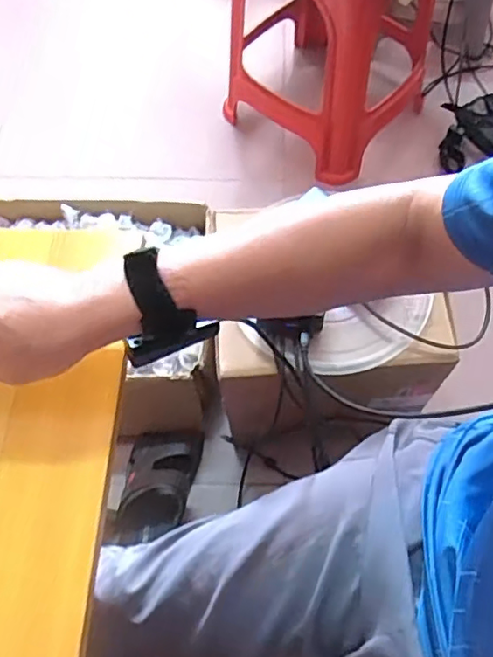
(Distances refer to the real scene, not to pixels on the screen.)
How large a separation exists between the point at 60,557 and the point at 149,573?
181 millimetres

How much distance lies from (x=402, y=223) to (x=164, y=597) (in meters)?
0.399

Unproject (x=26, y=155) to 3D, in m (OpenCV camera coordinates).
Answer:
(-0.673, -0.541, 1.816)

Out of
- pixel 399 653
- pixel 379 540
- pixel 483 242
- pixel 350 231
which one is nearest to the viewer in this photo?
pixel 483 242

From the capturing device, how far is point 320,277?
388mm

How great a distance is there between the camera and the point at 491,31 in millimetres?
1172

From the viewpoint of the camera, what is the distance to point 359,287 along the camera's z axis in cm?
39.5

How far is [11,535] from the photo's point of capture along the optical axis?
1.344ft

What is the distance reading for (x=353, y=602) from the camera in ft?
1.539

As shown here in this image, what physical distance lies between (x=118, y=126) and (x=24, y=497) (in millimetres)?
1755

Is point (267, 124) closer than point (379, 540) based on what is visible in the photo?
No

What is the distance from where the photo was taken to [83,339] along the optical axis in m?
0.378

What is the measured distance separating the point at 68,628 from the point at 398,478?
26.9 cm

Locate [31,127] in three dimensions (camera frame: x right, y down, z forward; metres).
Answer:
(-0.651, -0.624, 1.793)

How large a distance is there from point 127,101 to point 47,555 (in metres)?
1.723

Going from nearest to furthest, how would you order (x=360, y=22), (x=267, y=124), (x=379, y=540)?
(x=379, y=540)
(x=360, y=22)
(x=267, y=124)

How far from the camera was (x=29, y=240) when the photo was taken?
1.623 ft

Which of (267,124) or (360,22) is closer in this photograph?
(360,22)

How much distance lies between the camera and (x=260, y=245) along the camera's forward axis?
370 mm

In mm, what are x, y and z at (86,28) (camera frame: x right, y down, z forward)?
(-466, -889, 1691)

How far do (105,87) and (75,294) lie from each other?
5.608ft

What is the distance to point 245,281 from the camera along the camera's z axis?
377mm
